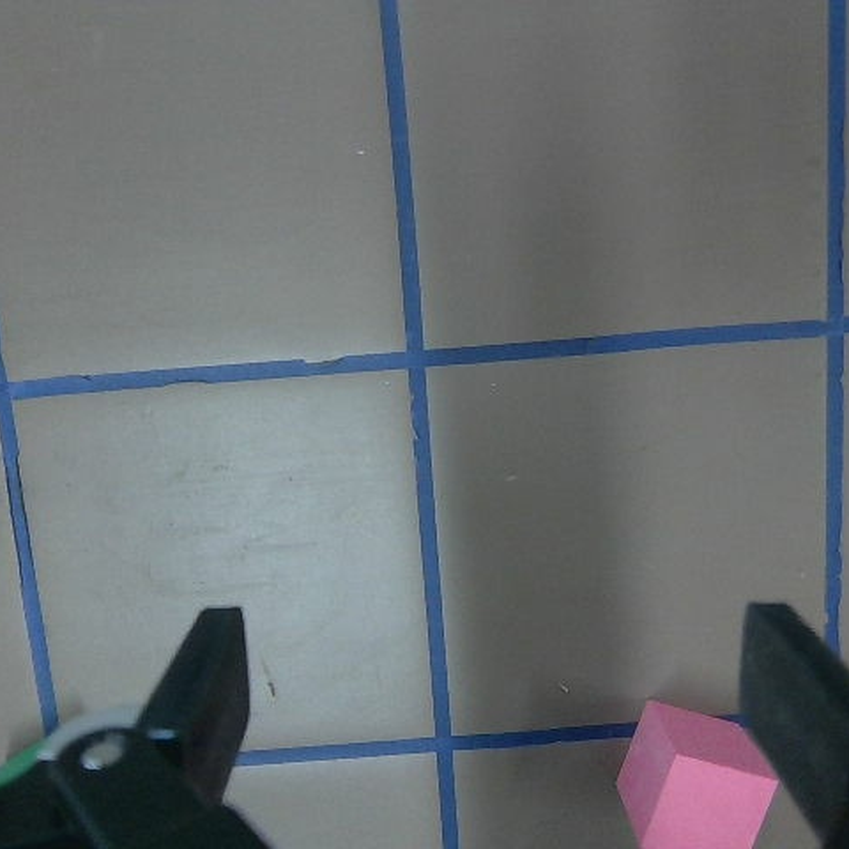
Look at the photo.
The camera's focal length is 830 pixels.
In the wrist view, how should the gripper be shifted to sit in line with the pink cube? (Unit: centimeters) Format: JSON Use signs: + is left and down. -> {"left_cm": -12.5, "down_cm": 21.4}
how far forward must the claw go to be level with the pink cube
(Unit: centimeters) Format: JSON -> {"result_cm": 25.2}
